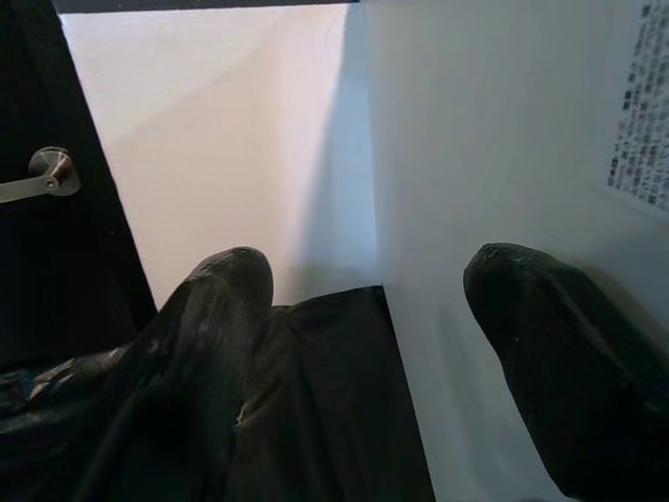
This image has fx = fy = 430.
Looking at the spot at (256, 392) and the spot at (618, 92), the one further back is the spot at (256, 392).
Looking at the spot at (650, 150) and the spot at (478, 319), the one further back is the spot at (478, 319).
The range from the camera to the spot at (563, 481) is 69 mm.
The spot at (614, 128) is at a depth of 77 mm.
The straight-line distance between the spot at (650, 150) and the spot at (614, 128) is 9 mm.
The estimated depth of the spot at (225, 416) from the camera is 72 mm.
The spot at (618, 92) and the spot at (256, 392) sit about 421 mm from each other.
